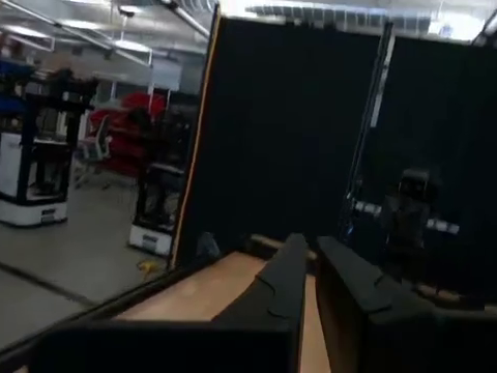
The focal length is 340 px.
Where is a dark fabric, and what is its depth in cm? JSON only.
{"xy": [288, 87], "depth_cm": 156.3}
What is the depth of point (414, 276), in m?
0.74
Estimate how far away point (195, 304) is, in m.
0.56
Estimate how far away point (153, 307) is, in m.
0.52
